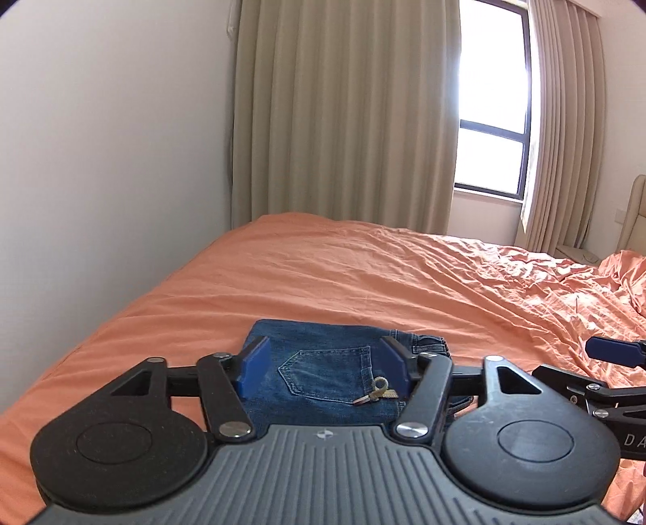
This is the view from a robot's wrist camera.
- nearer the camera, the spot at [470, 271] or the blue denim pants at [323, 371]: the blue denim pants at [323, 371]
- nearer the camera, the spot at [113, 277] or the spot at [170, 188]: the spot at [113, 277]
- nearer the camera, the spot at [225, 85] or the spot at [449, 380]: the spot at [449, 380]
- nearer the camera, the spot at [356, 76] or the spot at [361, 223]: the spot at [361, 223]
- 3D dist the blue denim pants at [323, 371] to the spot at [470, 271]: 0.669 m
